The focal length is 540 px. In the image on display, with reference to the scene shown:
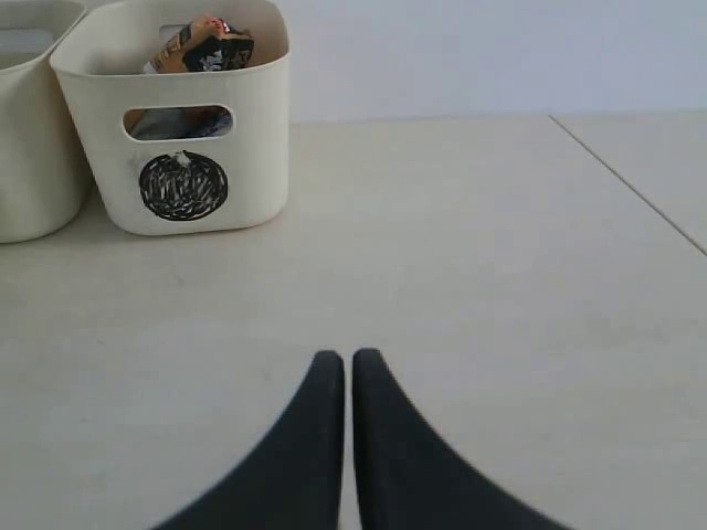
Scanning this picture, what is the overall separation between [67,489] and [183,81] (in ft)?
0.85

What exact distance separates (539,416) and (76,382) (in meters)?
0.28

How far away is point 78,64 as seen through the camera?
0.46 m

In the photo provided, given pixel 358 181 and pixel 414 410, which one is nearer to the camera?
pixel 414 410

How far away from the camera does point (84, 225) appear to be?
47.9cm

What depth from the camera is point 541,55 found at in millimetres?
649

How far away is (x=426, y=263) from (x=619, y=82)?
0.42 meters

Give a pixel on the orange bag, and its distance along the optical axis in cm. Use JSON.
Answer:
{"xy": [204, 45], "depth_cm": 45.5}

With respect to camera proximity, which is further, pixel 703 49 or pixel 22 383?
pixel 703 49

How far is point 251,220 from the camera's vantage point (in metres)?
0.47

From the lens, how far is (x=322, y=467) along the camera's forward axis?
7.4cm

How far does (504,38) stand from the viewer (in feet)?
2.07

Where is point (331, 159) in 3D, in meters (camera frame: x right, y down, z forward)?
(-0.022, -0.091, 0.590)

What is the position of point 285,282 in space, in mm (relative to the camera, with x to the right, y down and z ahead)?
(-52, 30, 421)

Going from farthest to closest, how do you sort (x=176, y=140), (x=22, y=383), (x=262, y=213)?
(x=262, y=213)
(x=176, y=140)
(x=22, y=383)

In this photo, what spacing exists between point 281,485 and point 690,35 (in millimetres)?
763

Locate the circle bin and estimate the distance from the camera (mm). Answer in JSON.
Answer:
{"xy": [255, 133], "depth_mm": 422}

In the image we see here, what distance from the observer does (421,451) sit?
7.7cm

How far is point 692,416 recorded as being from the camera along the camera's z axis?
0.33 meters
